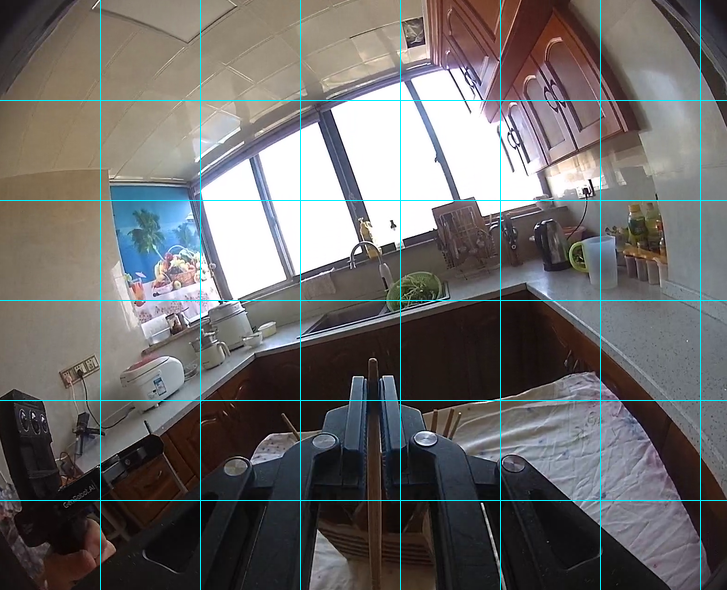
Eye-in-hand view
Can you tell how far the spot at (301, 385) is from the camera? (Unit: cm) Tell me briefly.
I'd estimate 147 cm.
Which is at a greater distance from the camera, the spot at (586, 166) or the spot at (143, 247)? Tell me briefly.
the spot at (143, 247)
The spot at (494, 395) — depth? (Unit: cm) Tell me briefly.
I'd estimate 123 cm.
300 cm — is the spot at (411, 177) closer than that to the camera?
yes
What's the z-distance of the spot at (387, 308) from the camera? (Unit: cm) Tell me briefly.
The depth is 154 cm.
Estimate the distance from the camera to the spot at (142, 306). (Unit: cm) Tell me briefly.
That's 149 cm.
